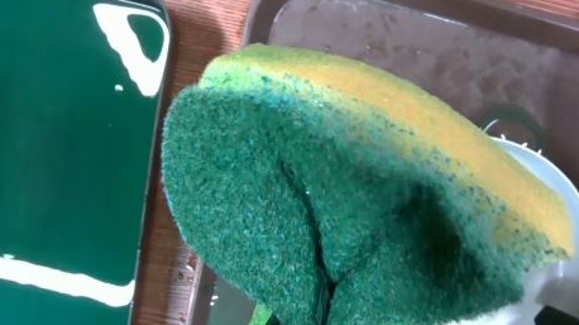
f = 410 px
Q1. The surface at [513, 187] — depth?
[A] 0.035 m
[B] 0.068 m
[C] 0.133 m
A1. B

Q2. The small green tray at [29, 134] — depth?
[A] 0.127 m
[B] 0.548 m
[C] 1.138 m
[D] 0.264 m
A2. D

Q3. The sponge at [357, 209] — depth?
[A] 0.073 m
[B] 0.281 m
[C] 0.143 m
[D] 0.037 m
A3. A

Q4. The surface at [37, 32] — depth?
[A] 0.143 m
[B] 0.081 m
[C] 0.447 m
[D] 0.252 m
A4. D

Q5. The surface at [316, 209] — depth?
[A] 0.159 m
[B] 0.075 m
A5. B

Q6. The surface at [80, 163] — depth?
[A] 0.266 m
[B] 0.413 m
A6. A

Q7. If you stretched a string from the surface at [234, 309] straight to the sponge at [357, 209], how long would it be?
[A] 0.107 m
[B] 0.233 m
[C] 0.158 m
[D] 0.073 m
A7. B

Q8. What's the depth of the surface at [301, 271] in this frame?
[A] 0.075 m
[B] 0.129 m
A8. A

